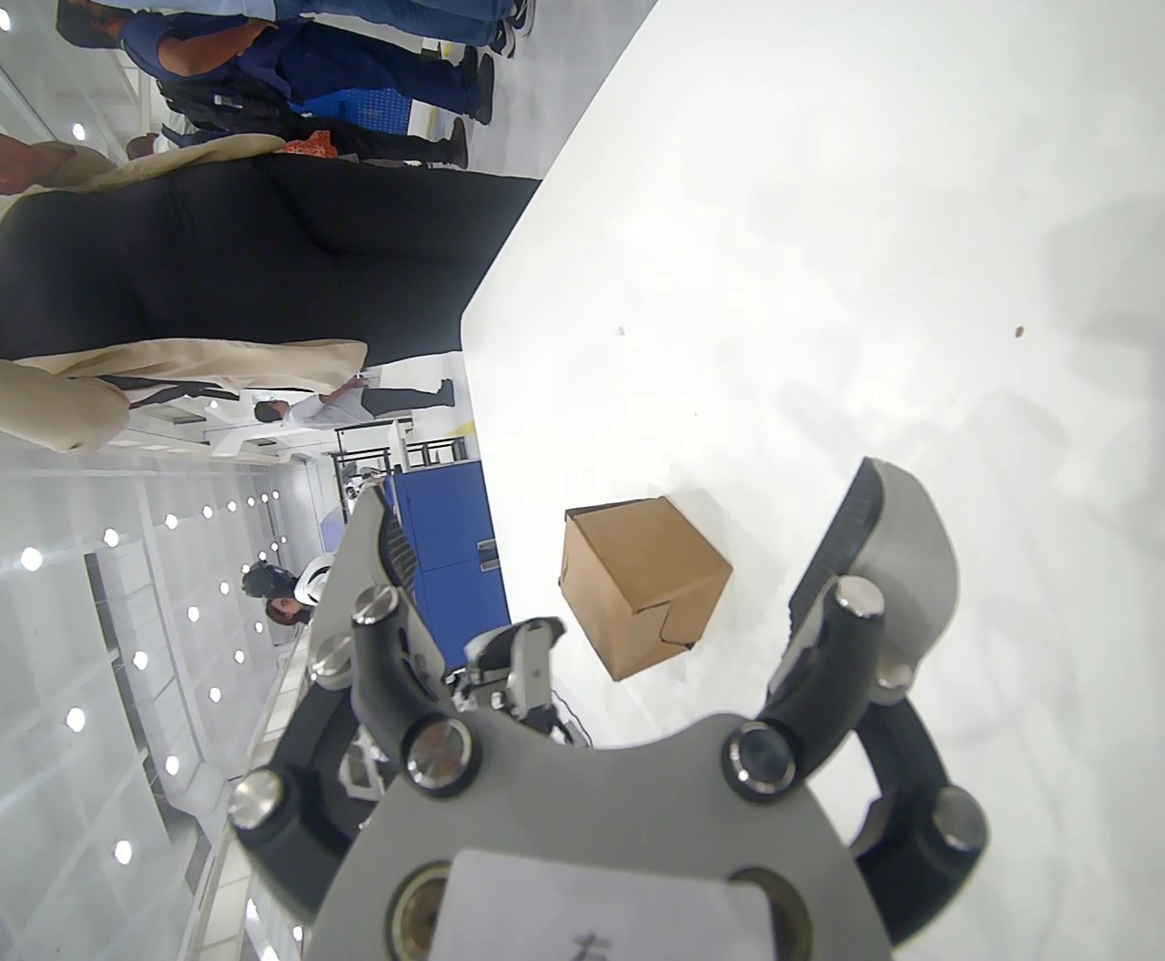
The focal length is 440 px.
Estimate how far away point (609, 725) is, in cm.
48.1
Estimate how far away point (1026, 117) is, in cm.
13.4
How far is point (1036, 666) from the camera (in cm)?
15.5
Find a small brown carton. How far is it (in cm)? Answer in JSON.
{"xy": [643, 583], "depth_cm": 26.2}
